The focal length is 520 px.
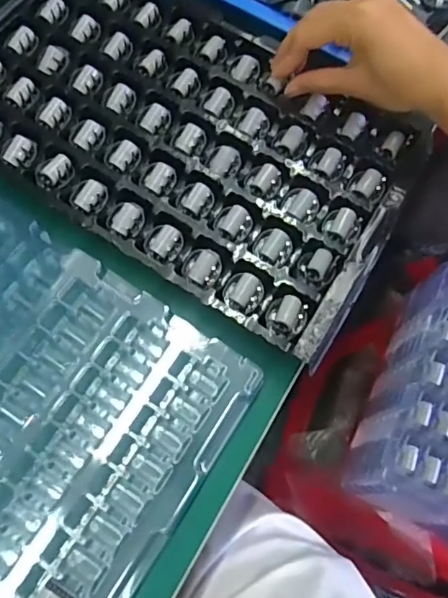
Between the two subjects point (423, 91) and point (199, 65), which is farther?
point (199, 65)

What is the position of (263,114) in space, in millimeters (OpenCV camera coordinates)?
(29, -139, 380)

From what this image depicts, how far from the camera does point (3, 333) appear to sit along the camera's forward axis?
0.326 meters

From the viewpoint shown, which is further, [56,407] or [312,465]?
[312,465]

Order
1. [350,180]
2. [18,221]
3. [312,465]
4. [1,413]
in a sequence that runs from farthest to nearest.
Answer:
[312,465]
[350,180]
[18,221]
[1,413]

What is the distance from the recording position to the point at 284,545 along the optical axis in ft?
1.688

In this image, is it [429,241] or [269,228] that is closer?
[269,228]

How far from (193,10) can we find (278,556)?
48.7cm

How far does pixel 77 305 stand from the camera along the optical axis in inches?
13.21

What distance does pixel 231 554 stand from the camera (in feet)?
1.624

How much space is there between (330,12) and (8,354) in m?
0.303

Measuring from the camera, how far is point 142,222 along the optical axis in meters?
0.354

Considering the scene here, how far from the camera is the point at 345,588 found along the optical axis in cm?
47.3

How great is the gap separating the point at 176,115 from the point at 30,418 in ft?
0.767

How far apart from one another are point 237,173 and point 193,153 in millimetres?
36

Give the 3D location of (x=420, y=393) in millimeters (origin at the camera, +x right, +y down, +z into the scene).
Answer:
(178, 84, 484)

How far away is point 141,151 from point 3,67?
0.130 metres

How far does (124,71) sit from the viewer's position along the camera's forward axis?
0.381m

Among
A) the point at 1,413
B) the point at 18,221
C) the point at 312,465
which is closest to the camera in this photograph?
the point at 1,413

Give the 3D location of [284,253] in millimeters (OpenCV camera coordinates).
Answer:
(41, -33, 355)

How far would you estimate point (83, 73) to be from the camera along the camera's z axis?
14.92 inches

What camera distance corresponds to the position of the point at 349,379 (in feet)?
3.440

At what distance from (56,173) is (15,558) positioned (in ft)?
0.784
